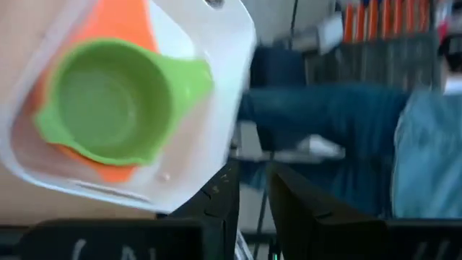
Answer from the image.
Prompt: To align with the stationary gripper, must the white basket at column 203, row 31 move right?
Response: Yes.

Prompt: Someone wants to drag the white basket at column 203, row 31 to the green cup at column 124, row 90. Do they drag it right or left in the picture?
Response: Left.

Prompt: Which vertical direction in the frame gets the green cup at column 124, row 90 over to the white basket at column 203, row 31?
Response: Up.

